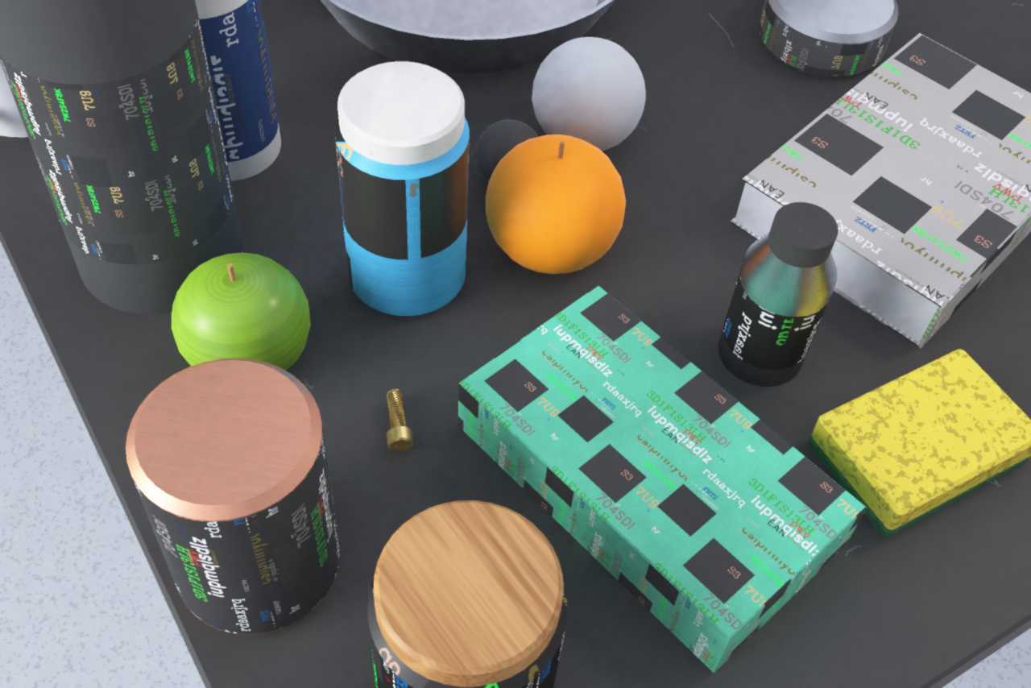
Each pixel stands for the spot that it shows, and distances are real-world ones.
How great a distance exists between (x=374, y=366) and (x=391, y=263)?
0.184ft

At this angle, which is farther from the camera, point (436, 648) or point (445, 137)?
point (445, 137)

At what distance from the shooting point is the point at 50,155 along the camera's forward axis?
537mm

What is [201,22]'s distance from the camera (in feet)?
1.940

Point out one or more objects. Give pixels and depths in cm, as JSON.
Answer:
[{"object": "can", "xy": [828, 34], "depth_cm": 73.6}, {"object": "sponge", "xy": [923, 441], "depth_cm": 56.5}]

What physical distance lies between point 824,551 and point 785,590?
0.085 ft

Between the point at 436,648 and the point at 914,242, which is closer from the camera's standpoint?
the point at 436,648

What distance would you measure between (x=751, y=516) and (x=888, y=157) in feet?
0.853

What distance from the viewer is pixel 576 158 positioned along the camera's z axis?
0.607 metres

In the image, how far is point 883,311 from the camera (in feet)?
2.090

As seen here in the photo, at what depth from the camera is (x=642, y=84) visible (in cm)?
67.7

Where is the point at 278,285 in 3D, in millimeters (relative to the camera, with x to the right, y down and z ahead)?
(-114, -28, 562)

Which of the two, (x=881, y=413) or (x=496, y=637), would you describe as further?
(x=881, y=413)

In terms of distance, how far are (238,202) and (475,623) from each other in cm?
34.1

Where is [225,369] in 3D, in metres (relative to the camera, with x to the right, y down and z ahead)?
(-0.115, 0.010, 0.465)

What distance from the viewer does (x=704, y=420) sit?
21.61 inches

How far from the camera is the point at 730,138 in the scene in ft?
2.375

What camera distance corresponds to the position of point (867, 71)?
77.0 cm
